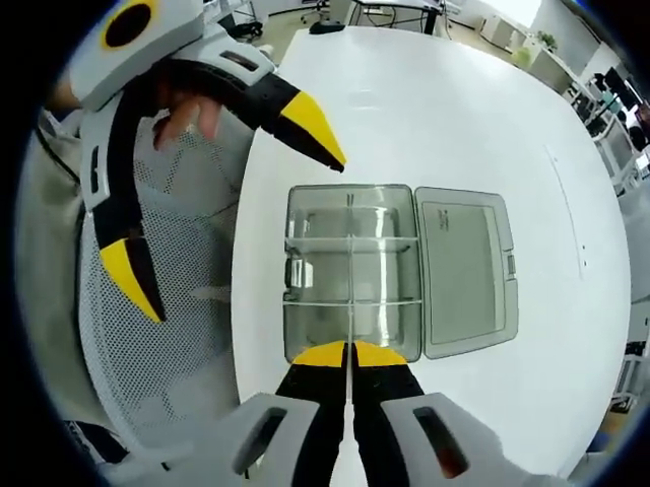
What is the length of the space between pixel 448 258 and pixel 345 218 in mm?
118

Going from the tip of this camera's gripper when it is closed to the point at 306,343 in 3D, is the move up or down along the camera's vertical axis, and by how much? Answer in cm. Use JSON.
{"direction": "down", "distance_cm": 4.5}

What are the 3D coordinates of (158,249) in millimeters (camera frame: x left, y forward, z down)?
(206, 176, 2)

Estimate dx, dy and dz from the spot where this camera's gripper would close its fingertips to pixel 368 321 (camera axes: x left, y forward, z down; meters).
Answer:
(-0.016, 0.081, 0.020)

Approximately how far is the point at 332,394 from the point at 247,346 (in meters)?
0.19

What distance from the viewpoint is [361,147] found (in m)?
0.26

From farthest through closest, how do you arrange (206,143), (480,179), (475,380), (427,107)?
(427,107) → (480,179) → (206,143) → (475,380)

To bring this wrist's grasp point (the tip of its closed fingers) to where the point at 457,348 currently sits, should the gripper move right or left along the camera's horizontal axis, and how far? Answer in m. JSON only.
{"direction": "right", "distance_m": 0.099}

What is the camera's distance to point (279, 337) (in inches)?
8.18

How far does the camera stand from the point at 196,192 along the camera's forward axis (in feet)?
0.72

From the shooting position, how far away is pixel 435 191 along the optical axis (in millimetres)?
197

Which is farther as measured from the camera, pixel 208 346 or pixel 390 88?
pixel 390 88

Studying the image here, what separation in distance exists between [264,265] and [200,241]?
9.6 cm

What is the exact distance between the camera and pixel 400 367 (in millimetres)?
76

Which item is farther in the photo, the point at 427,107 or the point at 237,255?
the point at 427,107

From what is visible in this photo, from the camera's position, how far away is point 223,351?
0.22 m

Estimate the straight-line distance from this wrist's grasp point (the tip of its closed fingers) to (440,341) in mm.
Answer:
100

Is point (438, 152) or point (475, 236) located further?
point (438, 152)

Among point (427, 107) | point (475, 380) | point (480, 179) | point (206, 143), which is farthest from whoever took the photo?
point (427, 107)

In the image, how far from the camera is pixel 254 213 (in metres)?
0.24

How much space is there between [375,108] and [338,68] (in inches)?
5.85

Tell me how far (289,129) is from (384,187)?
4.57 inches

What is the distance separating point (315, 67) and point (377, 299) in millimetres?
432

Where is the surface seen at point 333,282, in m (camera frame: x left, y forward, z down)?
(0.008, 0.218, 0.037)

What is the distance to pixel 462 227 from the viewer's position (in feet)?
0.67

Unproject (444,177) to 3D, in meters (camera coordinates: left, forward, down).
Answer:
(-0.133, 0.246, -0.091)

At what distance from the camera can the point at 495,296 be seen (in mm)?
194
